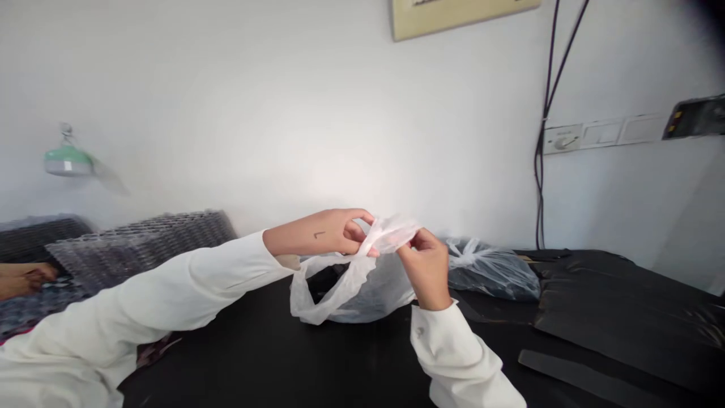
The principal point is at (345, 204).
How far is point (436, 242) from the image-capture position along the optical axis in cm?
24.4

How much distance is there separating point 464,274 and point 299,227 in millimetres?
541

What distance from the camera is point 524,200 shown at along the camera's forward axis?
0.586m

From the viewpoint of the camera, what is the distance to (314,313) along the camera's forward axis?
0.292 metres

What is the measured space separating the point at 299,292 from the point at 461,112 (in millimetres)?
721

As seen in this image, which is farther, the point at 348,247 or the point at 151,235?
the point at 151,235

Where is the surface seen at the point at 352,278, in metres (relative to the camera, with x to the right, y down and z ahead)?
(0.010, 0.142, 0.262)

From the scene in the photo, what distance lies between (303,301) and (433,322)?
21.4cm

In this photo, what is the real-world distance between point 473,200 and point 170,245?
0.981 m

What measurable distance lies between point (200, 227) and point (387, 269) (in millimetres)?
664

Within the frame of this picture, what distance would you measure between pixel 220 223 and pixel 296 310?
0.596m

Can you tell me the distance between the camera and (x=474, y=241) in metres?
0.552

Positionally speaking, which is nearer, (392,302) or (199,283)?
(199,283)

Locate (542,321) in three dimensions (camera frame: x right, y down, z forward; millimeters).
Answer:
(404, 318, 370)

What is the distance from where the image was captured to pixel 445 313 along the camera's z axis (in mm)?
220

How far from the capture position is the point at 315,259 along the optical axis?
1.142 ft

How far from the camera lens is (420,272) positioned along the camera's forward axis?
22.9 cm

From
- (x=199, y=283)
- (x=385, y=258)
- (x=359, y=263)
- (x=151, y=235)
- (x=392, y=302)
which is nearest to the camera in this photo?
(x=199, y=283)

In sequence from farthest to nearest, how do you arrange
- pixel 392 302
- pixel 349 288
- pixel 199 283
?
pixel 392 302 > pixel 349 288 > pixel 199 283

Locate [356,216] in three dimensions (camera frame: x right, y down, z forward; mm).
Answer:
(15, 21, 235)

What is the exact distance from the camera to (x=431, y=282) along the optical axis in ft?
0.743

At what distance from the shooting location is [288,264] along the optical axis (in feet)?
0.779
